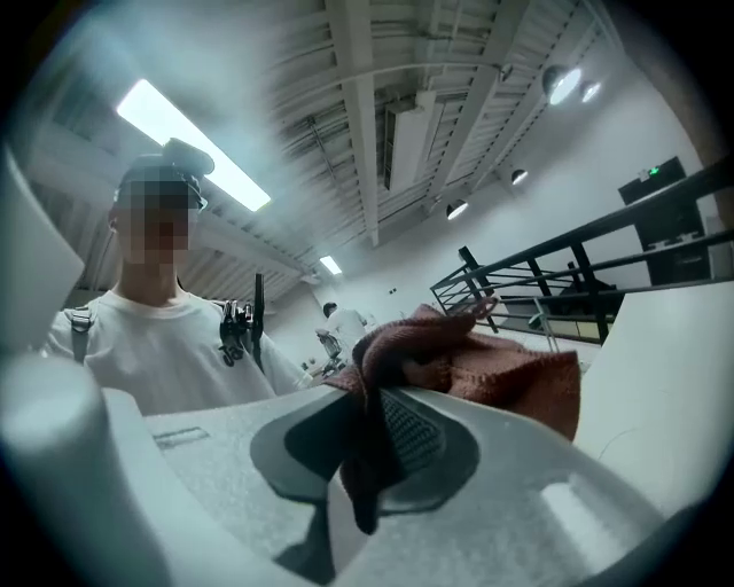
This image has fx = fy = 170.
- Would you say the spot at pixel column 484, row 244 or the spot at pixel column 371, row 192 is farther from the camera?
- The spot at pixel column 484, row 244 lies farther out.
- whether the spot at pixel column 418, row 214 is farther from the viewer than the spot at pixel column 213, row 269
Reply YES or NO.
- YES.
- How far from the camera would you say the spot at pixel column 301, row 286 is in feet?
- The camera is 15.5 feet from the spot at pixel column 301, row 286.
